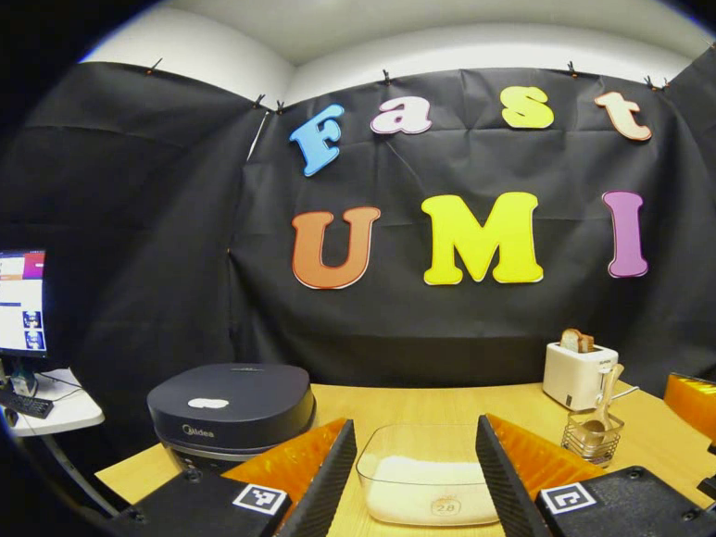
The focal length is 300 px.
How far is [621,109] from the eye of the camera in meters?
0.563

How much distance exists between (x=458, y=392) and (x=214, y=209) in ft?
3.777

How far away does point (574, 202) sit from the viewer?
2.268ft

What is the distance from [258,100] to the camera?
1.258m

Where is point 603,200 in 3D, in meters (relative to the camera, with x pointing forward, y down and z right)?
(0.633, -0.263, 0.710)

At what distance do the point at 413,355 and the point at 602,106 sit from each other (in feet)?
3.991

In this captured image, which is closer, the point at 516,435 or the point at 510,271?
the point at 516,435

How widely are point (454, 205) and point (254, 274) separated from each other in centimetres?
77.4

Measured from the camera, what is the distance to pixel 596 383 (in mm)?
406

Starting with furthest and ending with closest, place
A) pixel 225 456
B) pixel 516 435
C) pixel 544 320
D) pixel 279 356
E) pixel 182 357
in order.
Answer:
pixel 279 356, pixel 182 357, pixel 544 320, pixel 225 456, pixel 516 435

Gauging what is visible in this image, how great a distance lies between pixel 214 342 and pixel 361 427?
2.426ft

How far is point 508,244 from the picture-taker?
0.779 metres

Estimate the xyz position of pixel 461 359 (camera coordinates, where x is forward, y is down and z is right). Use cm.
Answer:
(79.6, 31.0, 30.3)

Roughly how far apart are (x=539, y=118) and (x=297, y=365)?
1336mm

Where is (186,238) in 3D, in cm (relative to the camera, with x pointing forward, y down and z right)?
(96.7, -14.1, -65.1)

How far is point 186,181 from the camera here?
0.966 meters

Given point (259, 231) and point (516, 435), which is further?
point (259, 231)

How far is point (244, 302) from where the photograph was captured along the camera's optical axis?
1.110 m

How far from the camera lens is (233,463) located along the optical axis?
0.199 meters

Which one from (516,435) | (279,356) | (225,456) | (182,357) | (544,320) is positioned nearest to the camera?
(516,435)

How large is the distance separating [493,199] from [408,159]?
0.334 metres

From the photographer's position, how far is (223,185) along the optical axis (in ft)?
3.722

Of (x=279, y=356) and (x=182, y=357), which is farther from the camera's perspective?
(x=279, y=356)
